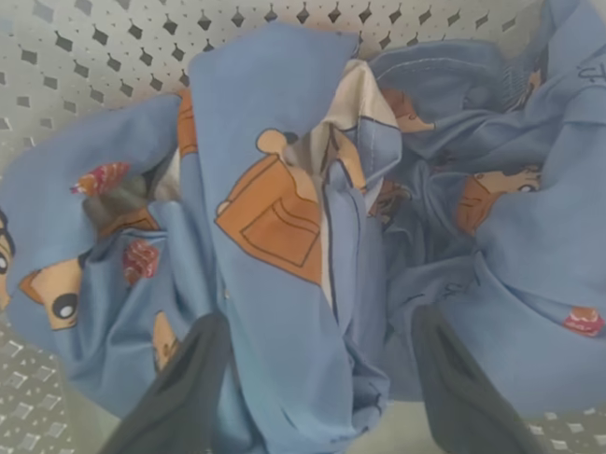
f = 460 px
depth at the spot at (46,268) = 17 centimeters
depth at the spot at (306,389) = 12 centimeters
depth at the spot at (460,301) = 17 centimeters
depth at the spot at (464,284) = 17 centimeters
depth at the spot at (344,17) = 20 centimeters
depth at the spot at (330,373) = 13 centimeters
